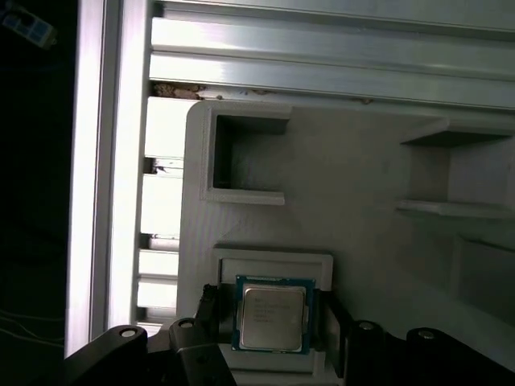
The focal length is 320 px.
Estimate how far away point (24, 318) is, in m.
1.027
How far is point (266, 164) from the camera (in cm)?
16.0
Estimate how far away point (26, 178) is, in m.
0.986
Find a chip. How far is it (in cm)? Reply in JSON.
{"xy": [274, 305], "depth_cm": 15.0}
